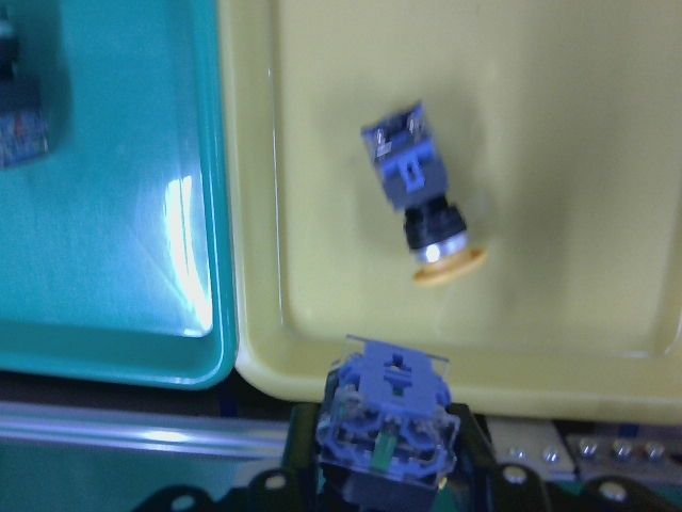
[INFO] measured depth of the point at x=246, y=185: 24.7 centimetres.
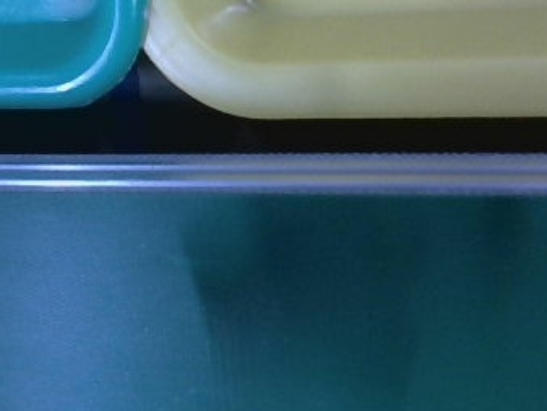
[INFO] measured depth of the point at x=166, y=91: 22.0 centimetres.
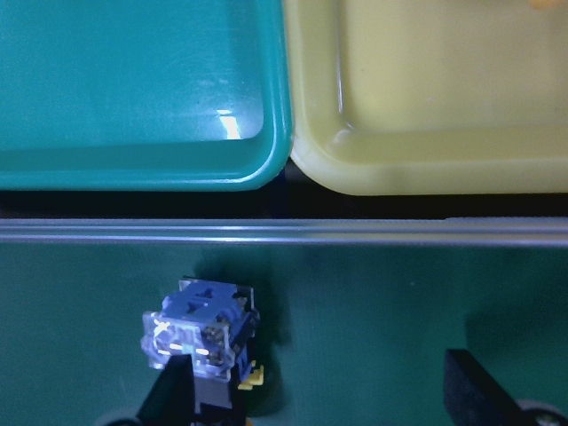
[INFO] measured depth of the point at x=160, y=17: 20.9 centimetres.
